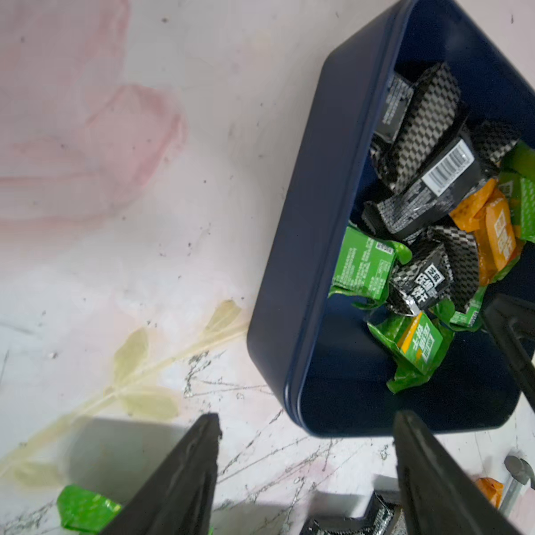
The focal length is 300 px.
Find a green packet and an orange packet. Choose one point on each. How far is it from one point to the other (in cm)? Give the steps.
Green packet: pixel (416, 340), depth ≈ 20.1 cm
Orange packet: pixel (466, 212), depth ≈ 18.7 cm
Gap across the image ≈ 8.3 cm
Depth gap = 20.1 - 18.7 = 1.4 cm
Distance = sqrt(gap across the image^2 + depth gap^2) = sqrt(8.3^2 + 1.4^2) = 8.4 cm
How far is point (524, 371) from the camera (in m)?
0.14
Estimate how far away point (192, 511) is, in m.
0.07
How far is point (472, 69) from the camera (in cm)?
15.6
